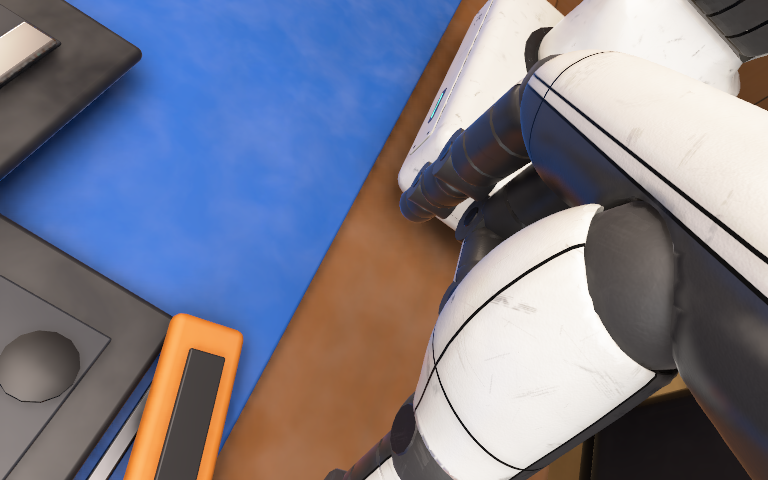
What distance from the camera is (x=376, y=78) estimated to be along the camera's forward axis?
0.534 m

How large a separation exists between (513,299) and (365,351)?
312 mm

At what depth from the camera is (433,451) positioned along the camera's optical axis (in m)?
0.127

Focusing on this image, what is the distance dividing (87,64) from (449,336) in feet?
1.084

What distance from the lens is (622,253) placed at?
0.096 m

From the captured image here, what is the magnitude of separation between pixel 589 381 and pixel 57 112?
33.3cm

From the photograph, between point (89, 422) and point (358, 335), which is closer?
point (89, 422)

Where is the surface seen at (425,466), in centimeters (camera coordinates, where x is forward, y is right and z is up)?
(12.9, 1.0, -5.3)

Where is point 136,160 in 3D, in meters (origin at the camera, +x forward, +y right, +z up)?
(0.370, -0.165, 0.053)

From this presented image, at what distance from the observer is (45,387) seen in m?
0.273

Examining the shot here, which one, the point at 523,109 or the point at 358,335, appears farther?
the point at 358,335

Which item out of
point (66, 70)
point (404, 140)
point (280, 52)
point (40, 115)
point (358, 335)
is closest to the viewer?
point (40, 115)

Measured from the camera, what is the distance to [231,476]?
32.4 cm

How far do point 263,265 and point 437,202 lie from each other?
0.177 metres

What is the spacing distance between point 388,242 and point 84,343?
0.789ft

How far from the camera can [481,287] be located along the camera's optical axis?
113 mm

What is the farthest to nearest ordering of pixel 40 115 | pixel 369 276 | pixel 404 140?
pixel 404 140
pixel 369 276
pixel 40 115

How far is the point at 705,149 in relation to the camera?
94 millimetres

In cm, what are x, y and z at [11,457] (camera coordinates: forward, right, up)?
(25.8, -17.3, -10.1)

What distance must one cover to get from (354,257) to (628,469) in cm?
53.1

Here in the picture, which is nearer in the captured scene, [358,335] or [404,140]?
[358,335]

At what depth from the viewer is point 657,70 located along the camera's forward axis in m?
0.123

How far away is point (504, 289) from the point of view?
0.353ft
